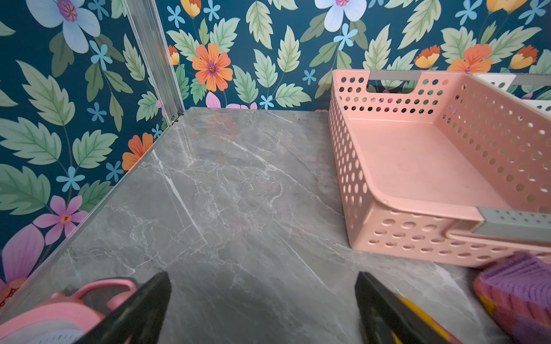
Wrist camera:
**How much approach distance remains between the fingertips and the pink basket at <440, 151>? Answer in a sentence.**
The approach depth from the fingertips to the pink basket at <440, 151> is about 0.220 meters.

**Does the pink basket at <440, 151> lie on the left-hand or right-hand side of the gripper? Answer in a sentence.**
To line up with the pink basket at <440, 151>, the gripper must shift right.

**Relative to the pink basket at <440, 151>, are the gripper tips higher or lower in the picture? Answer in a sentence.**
The gripper tips are lower in the picture.

